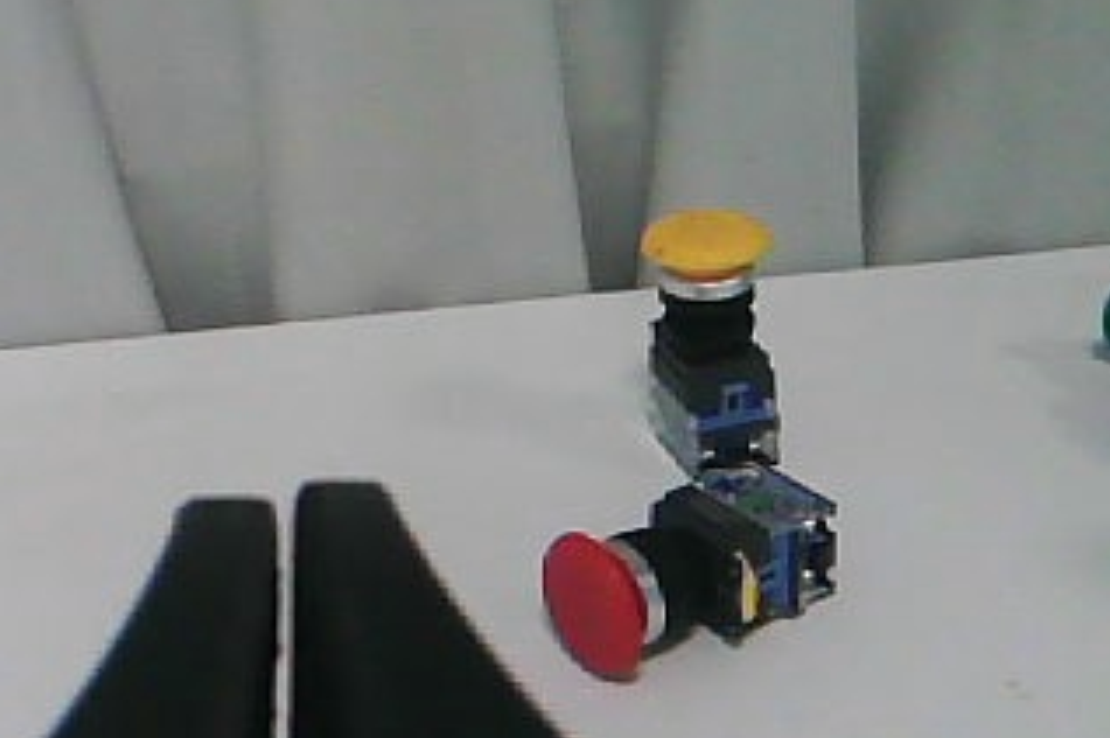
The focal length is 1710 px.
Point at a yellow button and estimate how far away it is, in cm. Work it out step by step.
Location: (695, 243)
Edge pixels: (642, 244), (768, 244)
Size in pixels = 768 - 642 = 126 px
Physical size: about 3.7 cm
Distance = focal length * physical size / size in pixels = 1710 * 3.7 / 126 = 50.2 cm
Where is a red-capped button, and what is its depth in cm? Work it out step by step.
Location: (593, 599)
Edge pixels: (568, 533), (626, 679)
Size in pixels = sqrt((626 - 568)^2 + (679 - 533)^2) = 157 px
Physical size: about 3.9 cm
Distance = focal length * physical size / size in pixels = 1710 * 3.9 / 157 = 42.5 cm
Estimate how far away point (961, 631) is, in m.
0.457
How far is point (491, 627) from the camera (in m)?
0.483
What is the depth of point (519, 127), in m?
0.651
